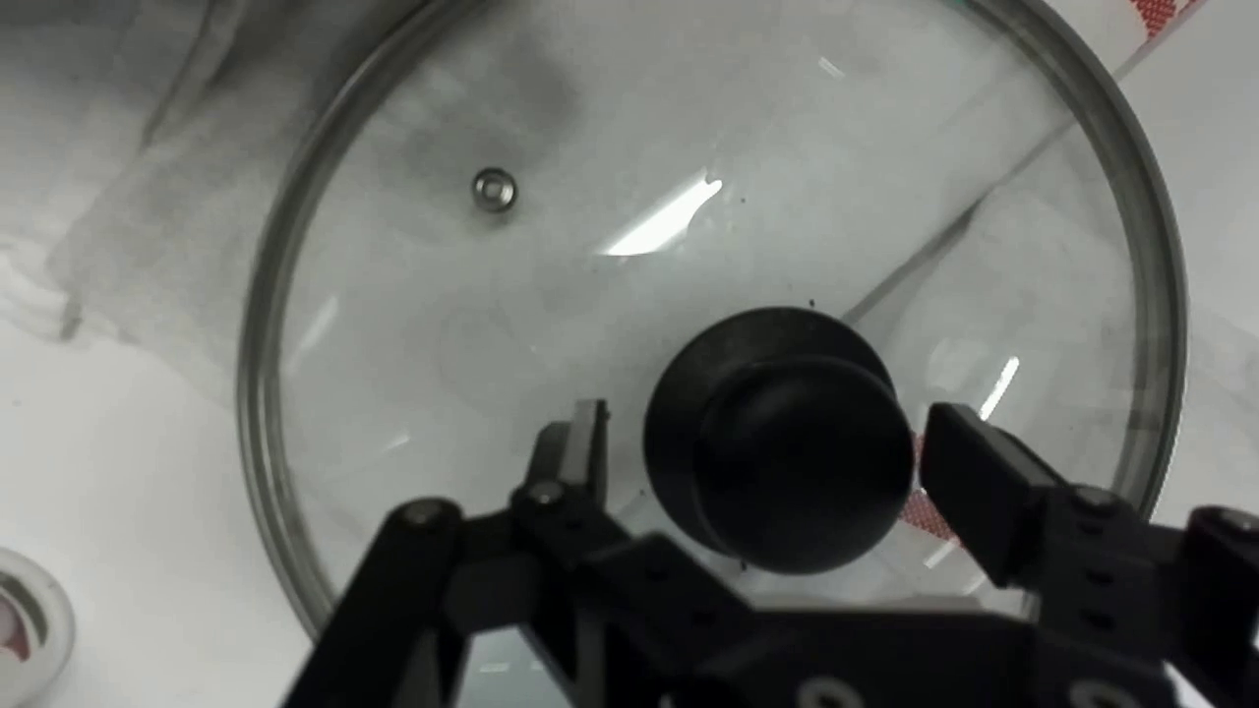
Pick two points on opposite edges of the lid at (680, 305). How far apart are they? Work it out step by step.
True span ≈ 25.5 cm
Edges: (248, 318), (1182, 290)
Span in pixels = √((1182 − 248)² + (318 − 290)²) = 934 px
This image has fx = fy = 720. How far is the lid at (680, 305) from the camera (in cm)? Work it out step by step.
Depth = focal length × true span ÷ span in pixels = 720 × 25.5 ÷ 934 = 19.7 cm
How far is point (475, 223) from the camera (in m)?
0.191
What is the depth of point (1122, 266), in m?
0.210
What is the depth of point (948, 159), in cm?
20.1
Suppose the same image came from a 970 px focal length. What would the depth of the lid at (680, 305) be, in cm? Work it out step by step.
Depth = focal length × true span ÷ span in pixels = 970 × 25.5 ÷ 934 = 26.5 cm
